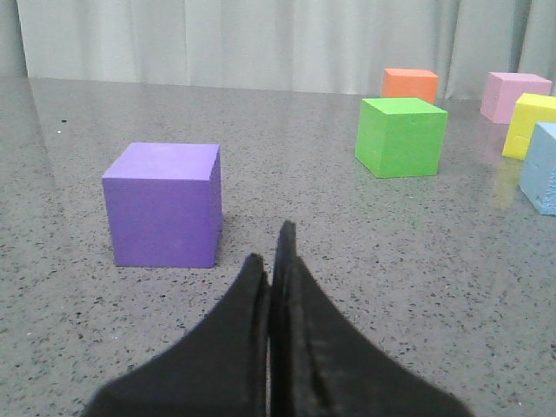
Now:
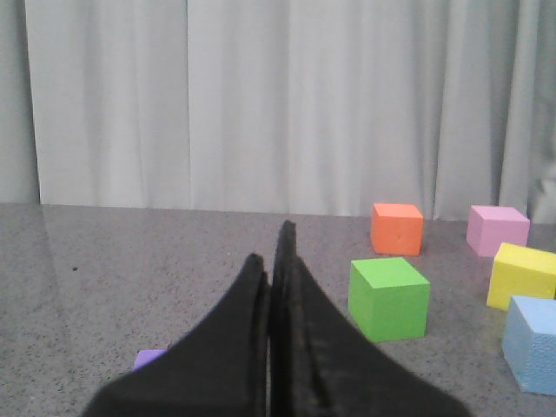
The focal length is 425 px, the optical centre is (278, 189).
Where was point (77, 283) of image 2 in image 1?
[67, 132]
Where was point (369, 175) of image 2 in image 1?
[380, 48]
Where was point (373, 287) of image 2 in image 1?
[386, 113]
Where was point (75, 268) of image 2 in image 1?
[64, 122]
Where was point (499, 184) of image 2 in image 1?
[519, 59]
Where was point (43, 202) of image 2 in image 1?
[30, 76]
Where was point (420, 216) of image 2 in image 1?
[435, 77]
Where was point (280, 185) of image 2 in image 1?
[283, 60]
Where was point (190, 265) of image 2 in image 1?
[187, 123]
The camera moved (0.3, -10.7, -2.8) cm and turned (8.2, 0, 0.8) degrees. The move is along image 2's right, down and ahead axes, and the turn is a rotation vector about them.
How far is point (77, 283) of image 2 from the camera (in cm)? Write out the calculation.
Match in image 1: (67, 132)
Lens distortion: small
Corrected for the turn = (67, 132) rotated by (-8.2, 0, -0.8) degrees = (68, 196)
Disparity in y = 196 - 283 = -87 px
Pixels from centre = 196 - 189 = 7 px
Depth = (focal length · move down - pixels from centre · move ahead) / disparity = (425 · (-10.7) - 7 · (-2.8)) / (-87) = (-4547.5 - (-19.6)) / (-87) = -4527.9 / (-87) = 52.0 cm
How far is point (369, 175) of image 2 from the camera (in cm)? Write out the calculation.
Match in image 1: (380, 48)
Lens distortion: small
Corrected for the turn = (380, 48) rotated by (-8.2, 0, -0.8) degrees = (375, 112)
Disparity in y = 112 - 175 = -63 px
Pixels from centre = 112 - 189 = -77 px
Depth = (focal length · move down - pixels from centre · move ahead) / disparity = (425 · (-10.7) - (-77) · (-2.8)) / (-63) = (-4547.5 - 215.6) / (-63) = -4763.1 / (-63) = 75.6 cm
